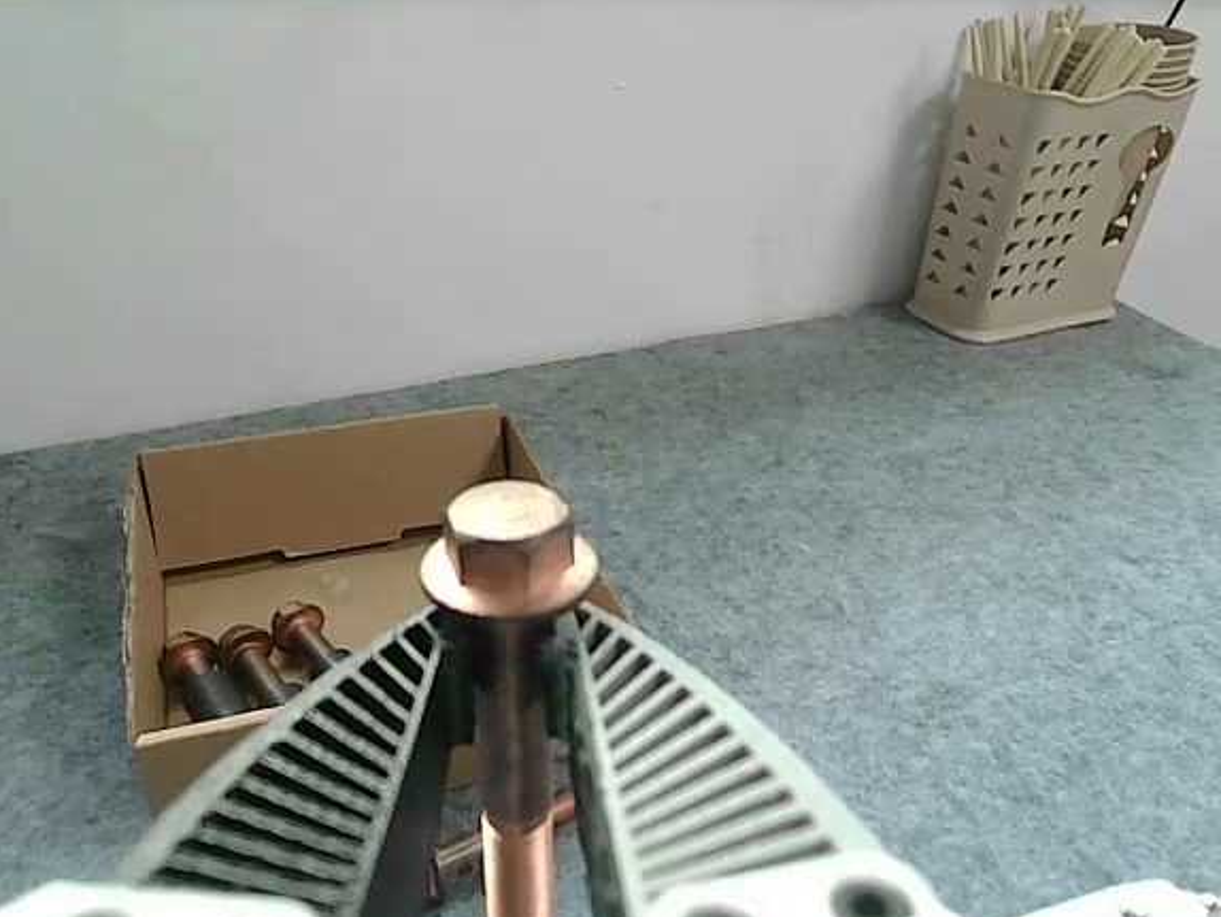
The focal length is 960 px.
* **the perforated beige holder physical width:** 0.144 metres
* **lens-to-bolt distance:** 0.124 metres
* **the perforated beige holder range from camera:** 0.585 metres
